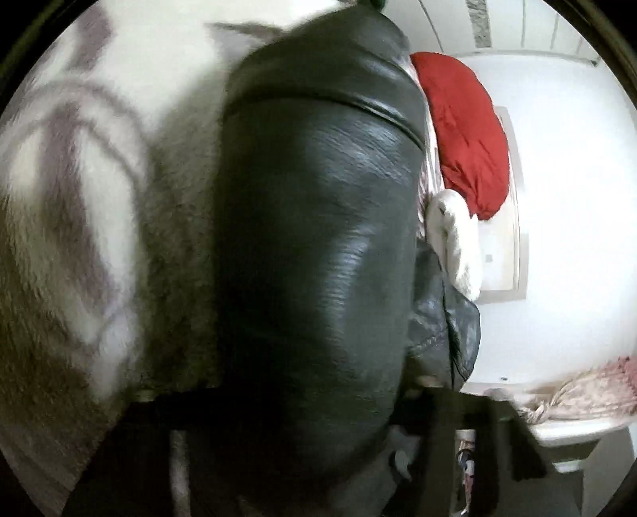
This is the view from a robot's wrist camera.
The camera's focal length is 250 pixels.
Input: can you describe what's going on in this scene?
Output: the view is turned sideways and shows an indoor room with pale walls. a shiny dark leather item fills the middle, lying on a fuzzy patterned blanket, with a puffy red thing and some white fabric beyond it. the dark gripper shows at the bottom, and there's pinkish fabric over on the right.
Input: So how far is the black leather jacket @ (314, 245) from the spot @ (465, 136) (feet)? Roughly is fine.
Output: 4 feet
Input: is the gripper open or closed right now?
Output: it looks open, with its two dark jaws spread apart at the bottom of the view.
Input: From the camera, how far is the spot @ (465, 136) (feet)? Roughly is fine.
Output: 3 feet
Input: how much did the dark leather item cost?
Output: i can't tell its price from a photo.
